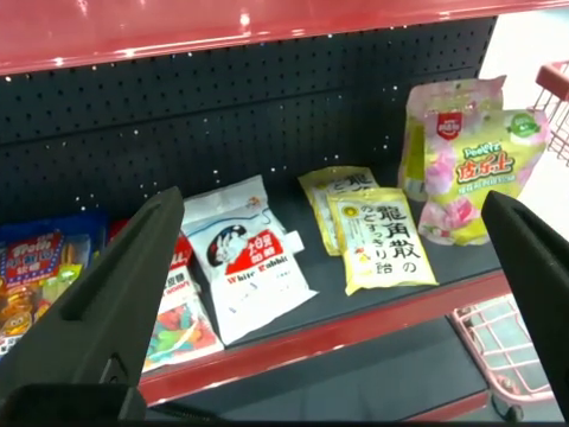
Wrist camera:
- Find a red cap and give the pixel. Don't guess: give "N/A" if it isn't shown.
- N/A
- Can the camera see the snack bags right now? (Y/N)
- Y.
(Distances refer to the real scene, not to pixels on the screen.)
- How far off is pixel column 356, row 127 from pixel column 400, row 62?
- 12.5 cm.
